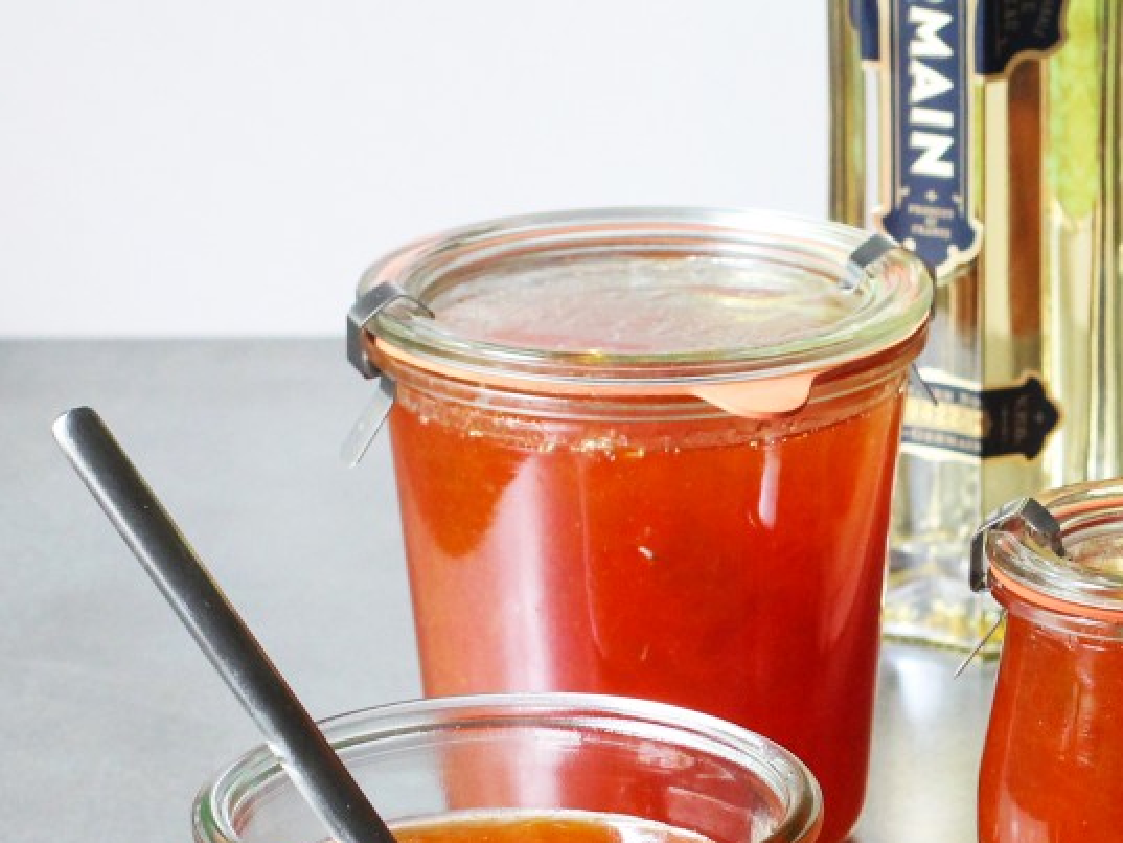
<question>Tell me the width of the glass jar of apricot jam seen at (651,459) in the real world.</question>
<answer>4.8 in.</answer>
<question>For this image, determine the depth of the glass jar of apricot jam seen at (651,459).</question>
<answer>33.6 in.</answer>
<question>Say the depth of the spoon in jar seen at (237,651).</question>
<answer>30.5 in.</answer>
